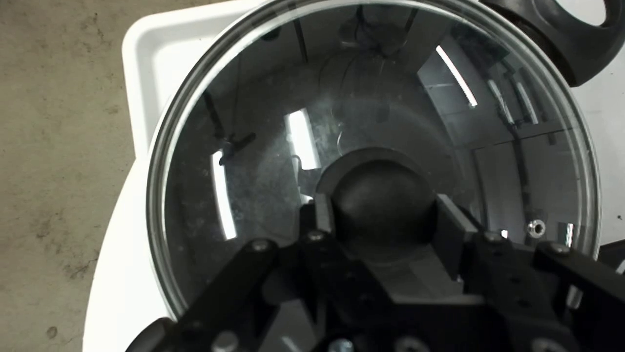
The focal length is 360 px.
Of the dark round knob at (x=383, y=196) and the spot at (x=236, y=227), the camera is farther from the spot at (x=236, y=227).
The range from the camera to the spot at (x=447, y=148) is 21 centimetres.
